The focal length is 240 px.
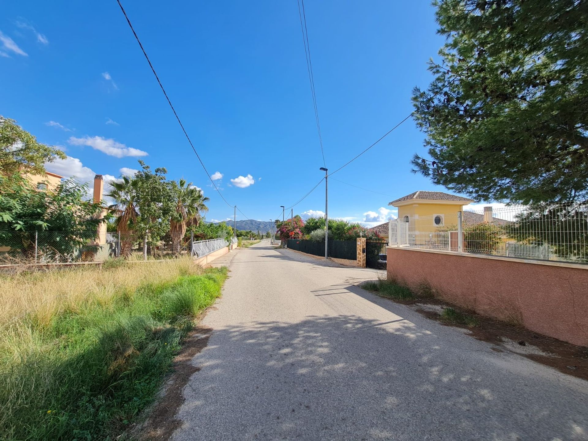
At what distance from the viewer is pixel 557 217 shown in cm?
439

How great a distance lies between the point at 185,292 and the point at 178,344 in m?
1.82

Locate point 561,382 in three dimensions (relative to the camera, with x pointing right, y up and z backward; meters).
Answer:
(3.20, -1.94, -2.93)

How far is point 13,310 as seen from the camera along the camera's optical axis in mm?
4105

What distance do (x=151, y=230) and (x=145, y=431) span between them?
1400 centimetres

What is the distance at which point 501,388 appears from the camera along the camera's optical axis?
2.78 m

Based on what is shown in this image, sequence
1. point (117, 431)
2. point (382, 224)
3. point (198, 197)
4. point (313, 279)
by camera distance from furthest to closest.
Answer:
point (382, 224) > point (198, 197) > point (313, 279) > point (117, 431)

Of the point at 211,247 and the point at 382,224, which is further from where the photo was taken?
the point at 382,224

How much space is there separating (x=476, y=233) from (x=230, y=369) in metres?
6.15

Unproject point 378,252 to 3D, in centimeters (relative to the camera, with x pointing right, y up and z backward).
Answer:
(579, -219, -1673)

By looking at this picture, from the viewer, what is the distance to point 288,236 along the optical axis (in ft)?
134

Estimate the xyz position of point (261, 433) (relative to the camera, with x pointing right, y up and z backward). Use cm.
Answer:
(-28, -184, -211)

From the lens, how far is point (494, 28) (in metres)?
3.69

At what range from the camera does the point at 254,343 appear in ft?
13.1

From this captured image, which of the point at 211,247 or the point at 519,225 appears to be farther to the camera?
the point at 211,247

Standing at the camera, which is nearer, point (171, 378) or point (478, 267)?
point (171, 378)

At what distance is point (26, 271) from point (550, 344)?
474 inches

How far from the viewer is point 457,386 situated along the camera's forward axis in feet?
9.14

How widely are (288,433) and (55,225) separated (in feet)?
40.9

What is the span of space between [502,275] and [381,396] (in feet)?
13.7

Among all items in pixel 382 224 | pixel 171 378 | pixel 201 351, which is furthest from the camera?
pixel 382 224

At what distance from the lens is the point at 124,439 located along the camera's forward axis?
6.57 ft

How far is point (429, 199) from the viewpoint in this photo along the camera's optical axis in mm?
18922
